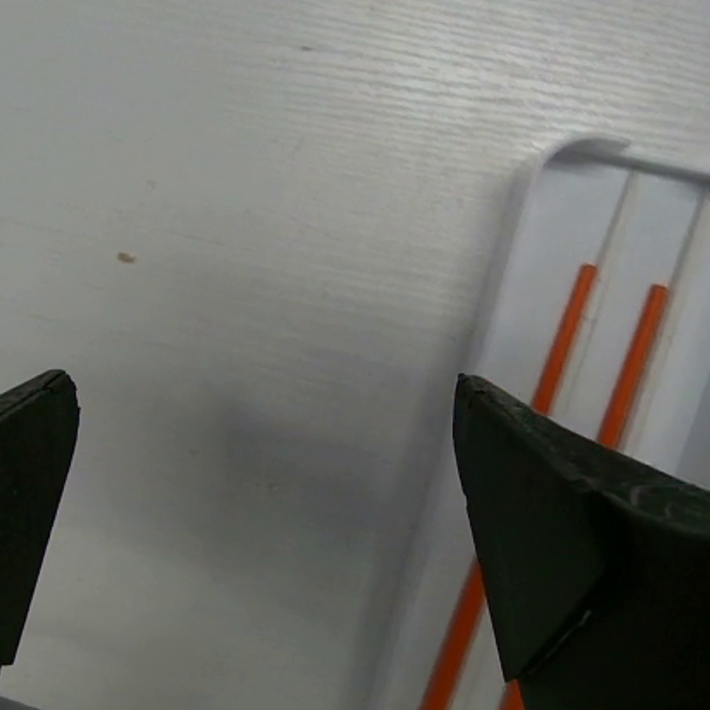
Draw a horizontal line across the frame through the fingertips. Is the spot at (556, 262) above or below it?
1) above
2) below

1

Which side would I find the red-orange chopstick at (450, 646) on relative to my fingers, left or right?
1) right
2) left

1

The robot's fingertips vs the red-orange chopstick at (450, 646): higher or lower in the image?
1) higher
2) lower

1

